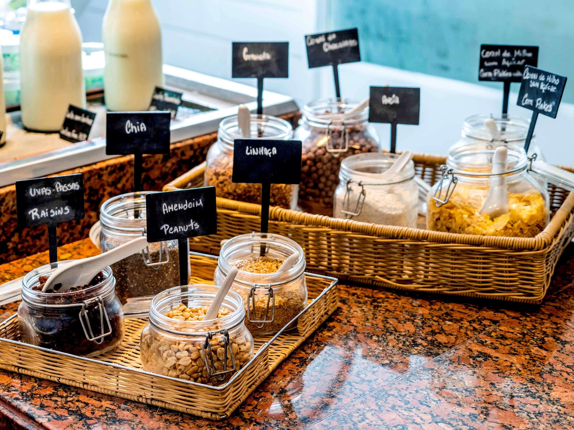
### Do you know how wide the black metal label stake at (267, 167) is? No need to be exact. Tell me briefly.
Something like 73 mm.

### What distance is the black metal label stake at (267, 167) from the camera at? No need to be exact. Tell me briefly.
Maybe 1070 mm.

